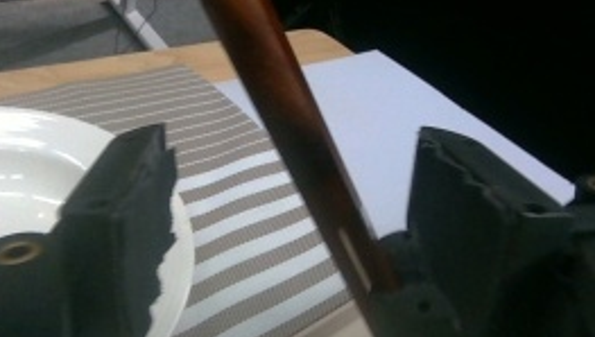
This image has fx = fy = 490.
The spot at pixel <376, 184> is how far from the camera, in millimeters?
Approximately 401 mm.
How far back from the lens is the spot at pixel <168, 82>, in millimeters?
I'd say 433 mm.
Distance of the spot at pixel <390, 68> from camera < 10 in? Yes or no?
No.
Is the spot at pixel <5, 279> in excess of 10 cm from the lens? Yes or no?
No.
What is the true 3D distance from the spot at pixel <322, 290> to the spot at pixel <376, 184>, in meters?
My estimate is 0.123 m.
